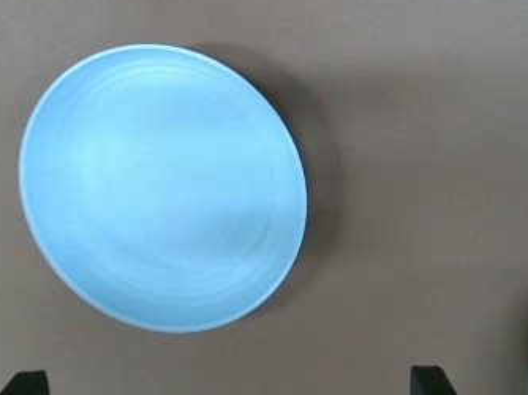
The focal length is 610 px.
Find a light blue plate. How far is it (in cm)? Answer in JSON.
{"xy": [163, 179], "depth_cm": 42.2}
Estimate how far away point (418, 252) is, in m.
0.386
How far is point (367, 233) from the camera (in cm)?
39.3
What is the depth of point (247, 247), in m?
0.414
